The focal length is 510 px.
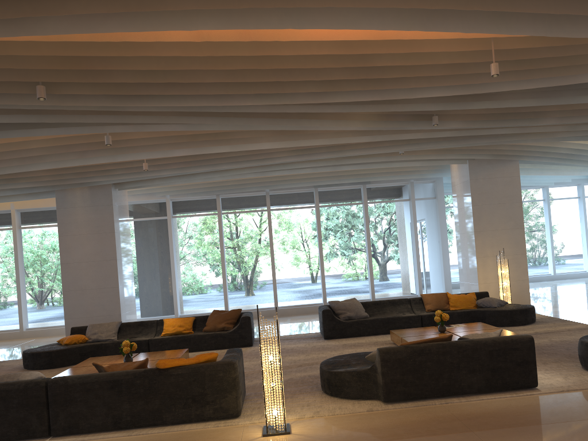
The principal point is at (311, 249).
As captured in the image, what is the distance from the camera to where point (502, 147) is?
11502 millimetres

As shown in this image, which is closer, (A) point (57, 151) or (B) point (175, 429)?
(B) point (175, 429)

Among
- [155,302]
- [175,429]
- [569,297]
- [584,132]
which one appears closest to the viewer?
[175,429]

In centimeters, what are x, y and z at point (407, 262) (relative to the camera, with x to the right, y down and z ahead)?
(277, 35, 1473)

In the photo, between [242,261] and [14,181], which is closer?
[14,181]

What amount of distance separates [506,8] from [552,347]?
4911mm

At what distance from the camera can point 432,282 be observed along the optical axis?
48.5 feet

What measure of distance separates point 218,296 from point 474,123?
868cm

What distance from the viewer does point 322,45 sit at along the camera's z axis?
5.66 metres

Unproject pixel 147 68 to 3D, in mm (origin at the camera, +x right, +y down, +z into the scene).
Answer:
(-1767, -1962, 5493)

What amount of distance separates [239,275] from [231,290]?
1.49ft

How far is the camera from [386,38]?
18.4ft

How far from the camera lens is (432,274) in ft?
48.5

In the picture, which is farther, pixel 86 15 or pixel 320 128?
pixel 320 128

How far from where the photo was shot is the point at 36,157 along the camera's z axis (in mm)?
8790

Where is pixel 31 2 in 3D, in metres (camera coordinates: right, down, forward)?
(-2.12, -1.87, 3.86)

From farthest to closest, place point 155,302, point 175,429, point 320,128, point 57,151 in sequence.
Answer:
1. point 155,302
2. point 57,151
3. point 320,128
4. point 175,429

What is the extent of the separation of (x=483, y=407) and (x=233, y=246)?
407 inches

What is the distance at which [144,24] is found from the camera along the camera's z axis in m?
4.07

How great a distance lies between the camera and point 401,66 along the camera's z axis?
612 centimetres

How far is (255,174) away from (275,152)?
1.76 metres

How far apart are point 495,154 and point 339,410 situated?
858cm

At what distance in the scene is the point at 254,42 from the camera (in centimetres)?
555
